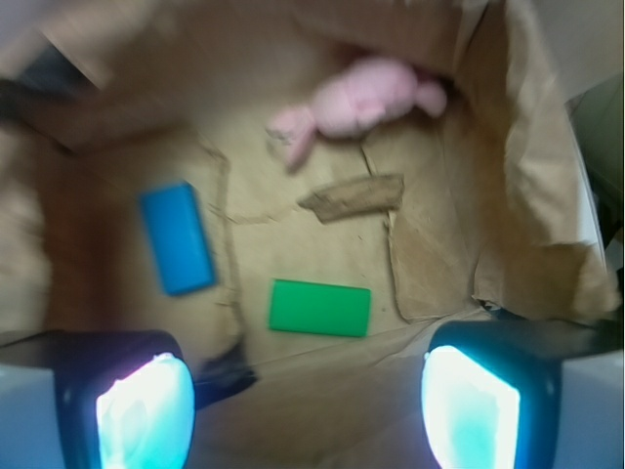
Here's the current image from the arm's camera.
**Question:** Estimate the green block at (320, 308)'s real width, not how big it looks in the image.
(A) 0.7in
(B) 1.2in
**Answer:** (B)

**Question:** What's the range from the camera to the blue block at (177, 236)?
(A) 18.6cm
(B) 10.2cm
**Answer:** (A)

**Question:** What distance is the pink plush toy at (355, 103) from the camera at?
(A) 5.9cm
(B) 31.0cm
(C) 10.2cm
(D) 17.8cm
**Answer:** (D)

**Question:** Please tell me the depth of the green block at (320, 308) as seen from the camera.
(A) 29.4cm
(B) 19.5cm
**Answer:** (B)

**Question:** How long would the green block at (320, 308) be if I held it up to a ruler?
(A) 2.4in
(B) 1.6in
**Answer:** (A)

